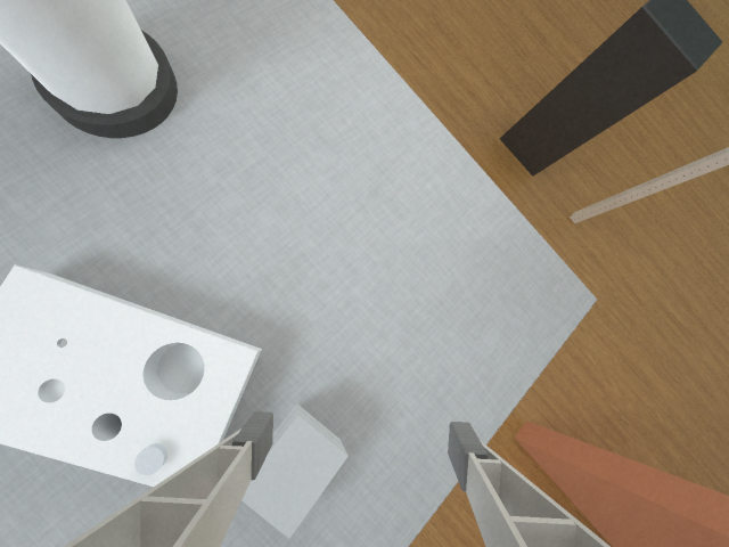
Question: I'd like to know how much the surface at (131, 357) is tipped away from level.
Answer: 0 degrees.

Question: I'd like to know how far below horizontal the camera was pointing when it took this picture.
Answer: 74 degrees.

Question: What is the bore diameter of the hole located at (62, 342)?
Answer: 0.5 cm.

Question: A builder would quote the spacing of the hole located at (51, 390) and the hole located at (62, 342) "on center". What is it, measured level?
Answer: 2.7 cm.

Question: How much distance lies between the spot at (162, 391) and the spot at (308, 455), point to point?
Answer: 10.4 cm.

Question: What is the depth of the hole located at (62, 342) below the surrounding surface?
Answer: 0.4 cm.

